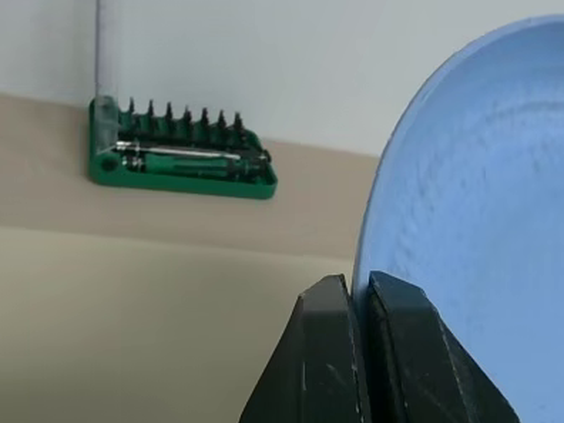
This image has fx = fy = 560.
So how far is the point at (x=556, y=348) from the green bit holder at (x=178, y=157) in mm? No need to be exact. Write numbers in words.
Three hundred eighty-six millimetres

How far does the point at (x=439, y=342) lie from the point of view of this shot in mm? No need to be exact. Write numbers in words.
Seventy-two millimetres

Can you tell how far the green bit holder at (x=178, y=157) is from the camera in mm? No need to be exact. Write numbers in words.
Four hundred seventy-three millimetres

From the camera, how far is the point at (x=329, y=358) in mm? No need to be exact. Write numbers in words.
Seventy millimetres

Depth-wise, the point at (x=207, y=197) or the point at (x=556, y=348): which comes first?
The point at (x=556, y=348)

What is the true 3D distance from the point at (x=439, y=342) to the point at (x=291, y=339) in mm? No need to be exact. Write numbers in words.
Twenty millimetres

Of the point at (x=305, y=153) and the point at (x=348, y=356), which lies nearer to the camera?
The point at (x=348, y=356)

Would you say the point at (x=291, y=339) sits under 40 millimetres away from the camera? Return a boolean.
False

